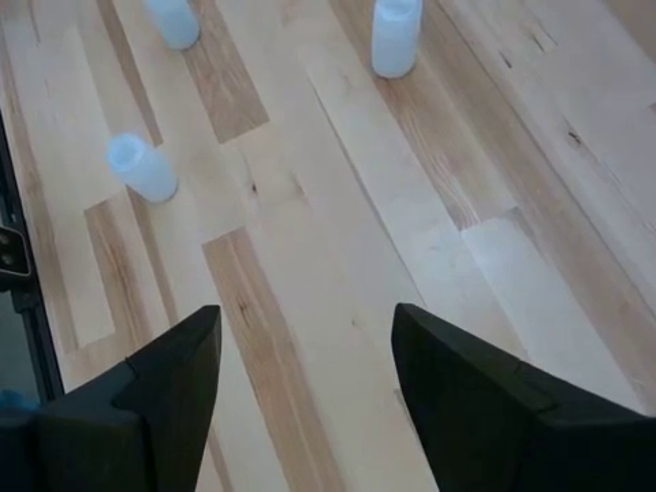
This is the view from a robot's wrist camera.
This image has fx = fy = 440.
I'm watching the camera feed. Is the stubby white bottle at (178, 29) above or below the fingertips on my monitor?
In the image, the stubby white bottle at (178, 29) is above the fingertips.
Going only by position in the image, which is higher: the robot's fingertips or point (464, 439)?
The robot's fingertips are higher in the image.
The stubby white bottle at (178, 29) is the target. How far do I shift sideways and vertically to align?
8.7 centimeters left and 10.0 centimeters up.
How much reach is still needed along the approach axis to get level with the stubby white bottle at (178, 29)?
32.6 centimeters or so.
